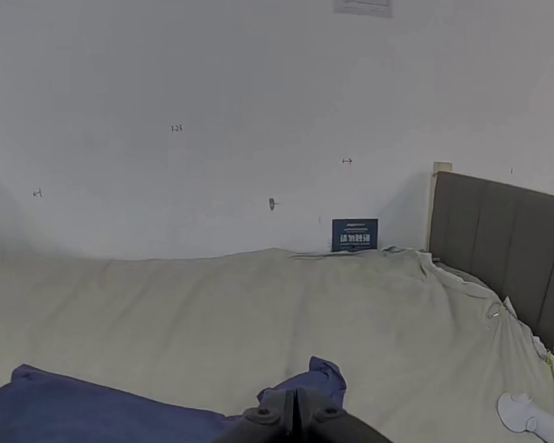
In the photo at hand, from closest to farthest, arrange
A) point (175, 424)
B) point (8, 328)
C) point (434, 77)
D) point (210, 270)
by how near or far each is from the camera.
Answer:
point (175, 424), point (8, 328), point (210, 270), point (434, 77)

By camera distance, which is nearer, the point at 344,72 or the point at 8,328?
the point at 8,328

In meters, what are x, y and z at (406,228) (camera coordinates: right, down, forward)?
(0.501, 0.023, 1.241)

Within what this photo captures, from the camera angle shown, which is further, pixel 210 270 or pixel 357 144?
pixel 357 144

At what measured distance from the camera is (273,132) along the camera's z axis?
116.3 centimetres

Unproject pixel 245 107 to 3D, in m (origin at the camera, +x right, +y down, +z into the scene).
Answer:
(-0.114, -0.400, 1.143)

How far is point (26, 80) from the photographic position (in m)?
1.083

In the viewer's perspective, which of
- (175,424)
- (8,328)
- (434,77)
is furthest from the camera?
(434,77)

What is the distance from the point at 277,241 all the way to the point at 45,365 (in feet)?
2.892

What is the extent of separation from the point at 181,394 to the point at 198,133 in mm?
906

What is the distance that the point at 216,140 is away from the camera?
3.823 ft

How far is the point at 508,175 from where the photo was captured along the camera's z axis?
119.6cm

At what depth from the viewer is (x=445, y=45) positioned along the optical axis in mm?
1088

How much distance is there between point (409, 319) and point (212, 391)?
43.7cm

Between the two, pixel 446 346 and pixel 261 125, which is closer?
pixel 446 346

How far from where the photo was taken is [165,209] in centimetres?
121.0

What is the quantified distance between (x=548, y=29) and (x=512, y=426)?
163.8 centimetres

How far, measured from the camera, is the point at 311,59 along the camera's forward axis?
1.108 m

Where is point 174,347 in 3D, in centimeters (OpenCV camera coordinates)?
(-20.5, 24.3, 61.3)

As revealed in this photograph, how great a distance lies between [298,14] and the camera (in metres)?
1.070

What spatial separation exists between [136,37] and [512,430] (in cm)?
149.6

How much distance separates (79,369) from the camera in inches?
20.53

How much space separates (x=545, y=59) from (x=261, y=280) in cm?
153.4
